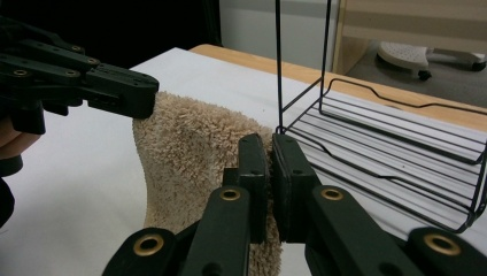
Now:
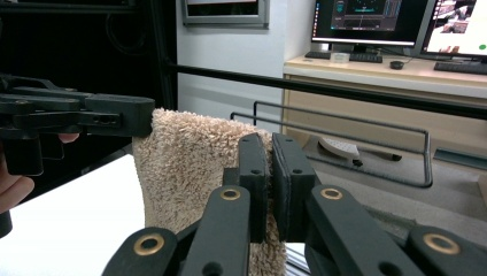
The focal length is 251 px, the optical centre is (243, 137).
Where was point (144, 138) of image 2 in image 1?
moved
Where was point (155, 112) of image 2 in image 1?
moved
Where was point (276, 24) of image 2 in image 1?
out of view
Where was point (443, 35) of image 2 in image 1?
out of view
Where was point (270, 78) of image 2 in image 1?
out of view
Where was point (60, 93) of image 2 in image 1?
moved
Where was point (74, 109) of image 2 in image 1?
moved
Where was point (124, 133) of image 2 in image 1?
moved
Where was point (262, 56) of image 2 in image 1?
out of view
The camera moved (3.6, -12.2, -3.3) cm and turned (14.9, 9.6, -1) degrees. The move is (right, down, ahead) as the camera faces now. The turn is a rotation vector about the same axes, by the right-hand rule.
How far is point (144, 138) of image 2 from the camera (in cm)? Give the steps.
Same point in image 1: it moved, so can't triangulate
Depth by eye ~ 17.3 cm
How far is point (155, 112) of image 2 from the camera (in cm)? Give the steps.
Same point in image 1: it moved, so can't triangulate
Depth by eye ~ 17.2 cm
